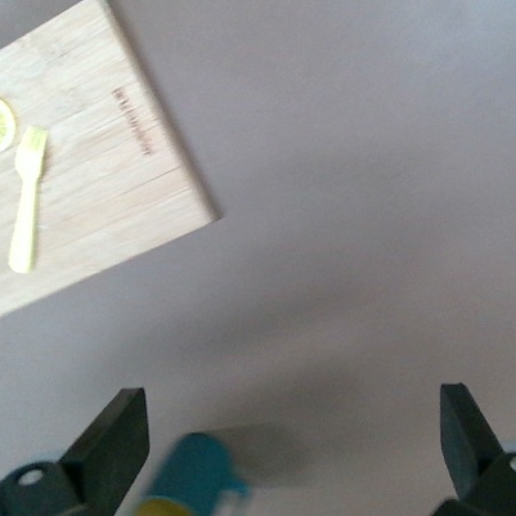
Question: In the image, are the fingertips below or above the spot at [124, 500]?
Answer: above

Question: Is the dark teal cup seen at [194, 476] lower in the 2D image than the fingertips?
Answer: yes

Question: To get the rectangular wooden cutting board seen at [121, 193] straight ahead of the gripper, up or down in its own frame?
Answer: up

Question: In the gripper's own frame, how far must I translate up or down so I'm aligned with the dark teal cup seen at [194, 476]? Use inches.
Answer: 10.1 in down

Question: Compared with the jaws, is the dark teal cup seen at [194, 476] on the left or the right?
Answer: left

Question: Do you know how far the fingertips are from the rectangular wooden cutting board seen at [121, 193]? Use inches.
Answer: about 15.5 in

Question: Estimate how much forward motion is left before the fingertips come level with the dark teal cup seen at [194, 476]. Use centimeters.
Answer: about 32.2 cm

